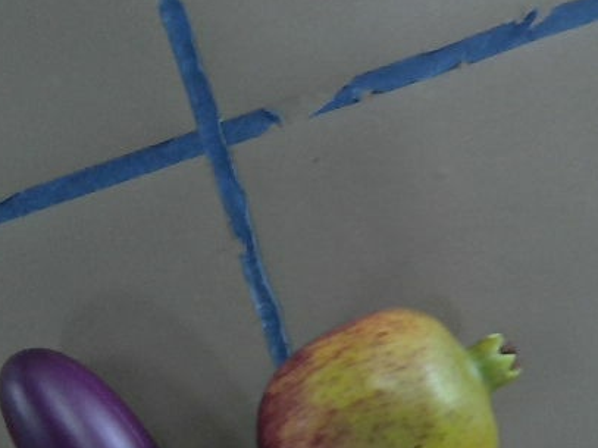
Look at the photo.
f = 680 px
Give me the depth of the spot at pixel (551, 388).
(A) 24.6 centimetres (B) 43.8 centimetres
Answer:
(A)
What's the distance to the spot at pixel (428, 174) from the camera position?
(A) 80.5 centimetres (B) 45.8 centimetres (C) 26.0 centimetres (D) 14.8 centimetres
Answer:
(C)
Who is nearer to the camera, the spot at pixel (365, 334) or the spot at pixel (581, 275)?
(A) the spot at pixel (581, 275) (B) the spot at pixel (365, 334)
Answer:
(B)
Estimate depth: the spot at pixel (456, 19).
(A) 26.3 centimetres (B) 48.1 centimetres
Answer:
(A)
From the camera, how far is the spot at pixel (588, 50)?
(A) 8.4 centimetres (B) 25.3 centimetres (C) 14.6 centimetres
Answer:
(B)
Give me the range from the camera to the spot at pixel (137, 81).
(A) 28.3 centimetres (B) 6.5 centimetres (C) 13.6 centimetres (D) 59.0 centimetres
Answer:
(A)
